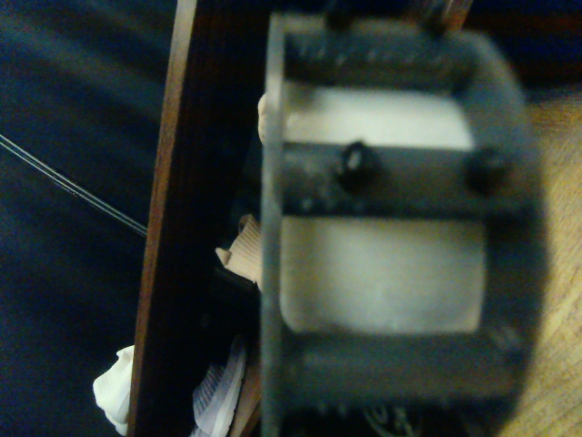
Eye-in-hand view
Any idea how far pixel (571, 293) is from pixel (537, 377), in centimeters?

5.0cm

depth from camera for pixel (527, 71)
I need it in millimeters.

191mm

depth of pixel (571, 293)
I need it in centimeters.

13.7cm

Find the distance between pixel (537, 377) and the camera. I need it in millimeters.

139mm

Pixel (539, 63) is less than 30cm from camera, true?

yes

